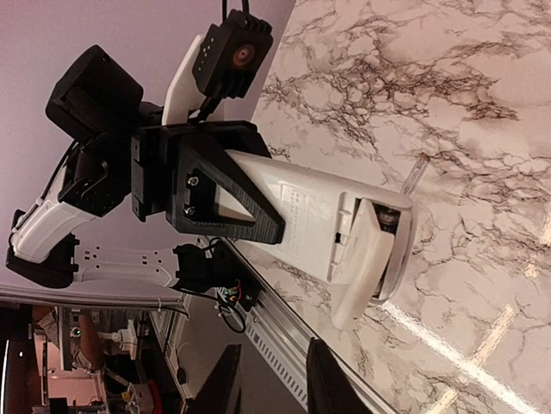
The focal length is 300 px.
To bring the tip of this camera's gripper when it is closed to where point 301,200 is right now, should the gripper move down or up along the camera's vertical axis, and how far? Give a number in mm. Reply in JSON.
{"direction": "up", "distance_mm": 53}

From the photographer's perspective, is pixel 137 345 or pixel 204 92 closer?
pixel 204 92

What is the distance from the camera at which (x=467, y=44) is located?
0.290 metres

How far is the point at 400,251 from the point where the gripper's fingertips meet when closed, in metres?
0.068

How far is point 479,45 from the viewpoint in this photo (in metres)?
0.275

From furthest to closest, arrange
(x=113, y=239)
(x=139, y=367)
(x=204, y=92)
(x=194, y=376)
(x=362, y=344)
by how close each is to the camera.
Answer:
1. (x=139, y=367)
2. (x=194, y=376)
3. (x=113, y=239)
4. (x=362, y=344)
5. (x=204, y=92)

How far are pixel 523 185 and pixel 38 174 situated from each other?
0.852 m

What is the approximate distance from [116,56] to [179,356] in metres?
0.854

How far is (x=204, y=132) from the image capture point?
7.29 inches

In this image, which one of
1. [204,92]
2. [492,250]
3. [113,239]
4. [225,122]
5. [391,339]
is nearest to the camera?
[204,92]

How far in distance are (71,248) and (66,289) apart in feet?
1.216

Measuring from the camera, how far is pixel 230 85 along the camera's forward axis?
17.3 centimetres

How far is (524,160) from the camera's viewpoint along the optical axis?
9.17 inches

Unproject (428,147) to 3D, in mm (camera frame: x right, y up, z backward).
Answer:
(202, 73, -335)

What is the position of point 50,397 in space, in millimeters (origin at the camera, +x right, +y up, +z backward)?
(-2501, -2198, -2252)

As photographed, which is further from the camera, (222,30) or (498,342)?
(498,342)

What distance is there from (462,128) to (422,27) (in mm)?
178

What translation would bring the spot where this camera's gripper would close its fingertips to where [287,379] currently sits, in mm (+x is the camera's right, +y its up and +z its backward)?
(30, -254, -366)

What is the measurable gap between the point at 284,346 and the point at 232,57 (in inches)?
18.40

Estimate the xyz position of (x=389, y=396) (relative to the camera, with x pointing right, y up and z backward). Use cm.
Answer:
(15.9, -25.1, -31.2)

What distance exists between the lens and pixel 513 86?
24.2 centimetres

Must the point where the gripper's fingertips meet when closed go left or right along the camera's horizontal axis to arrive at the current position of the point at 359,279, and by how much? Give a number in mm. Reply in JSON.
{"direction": "right", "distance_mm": 31}

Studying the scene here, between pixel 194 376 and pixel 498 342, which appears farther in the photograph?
pixel 194 376

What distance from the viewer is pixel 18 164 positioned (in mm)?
501

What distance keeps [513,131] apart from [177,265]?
1.819ft

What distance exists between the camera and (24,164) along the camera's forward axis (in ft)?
1.669

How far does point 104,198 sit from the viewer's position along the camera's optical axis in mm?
270
